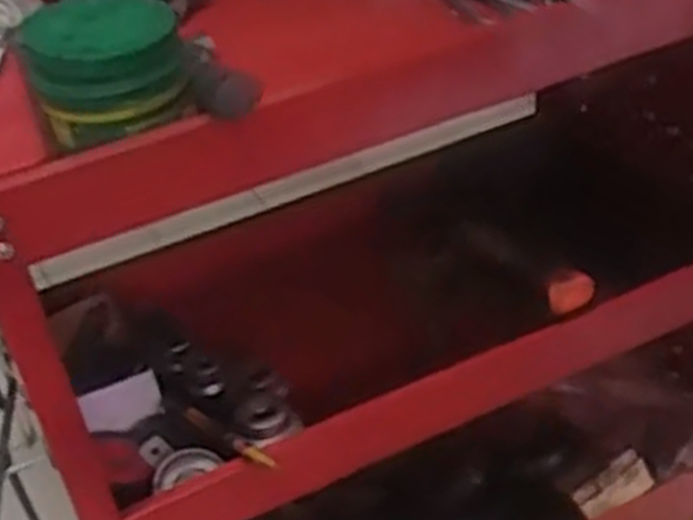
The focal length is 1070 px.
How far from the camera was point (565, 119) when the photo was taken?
47.51 inches

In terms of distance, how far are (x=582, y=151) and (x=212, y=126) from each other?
1.884ft

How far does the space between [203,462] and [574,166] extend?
21.22 inches

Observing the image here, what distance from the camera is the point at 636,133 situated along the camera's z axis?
1.154 meters

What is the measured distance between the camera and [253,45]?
3.544ft

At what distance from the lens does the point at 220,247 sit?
46.10 inches

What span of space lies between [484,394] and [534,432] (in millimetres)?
318

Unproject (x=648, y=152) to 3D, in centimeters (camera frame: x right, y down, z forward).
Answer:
(32.4, -11.3, 114.2)

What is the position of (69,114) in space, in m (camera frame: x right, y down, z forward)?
(-0.177, -0.092, 0.717)

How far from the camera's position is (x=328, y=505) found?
125.2cm

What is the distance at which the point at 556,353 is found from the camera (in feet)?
3.256

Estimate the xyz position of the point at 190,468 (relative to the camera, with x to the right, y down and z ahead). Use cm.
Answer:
(-13.0, 17.6, 89.5)

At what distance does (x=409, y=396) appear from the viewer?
0.935 m

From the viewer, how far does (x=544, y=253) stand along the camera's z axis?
3.777ft

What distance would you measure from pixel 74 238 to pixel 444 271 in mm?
534

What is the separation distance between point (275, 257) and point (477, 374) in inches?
11.92

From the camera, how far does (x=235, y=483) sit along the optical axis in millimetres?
864

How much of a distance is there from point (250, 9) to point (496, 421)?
543 millimetres
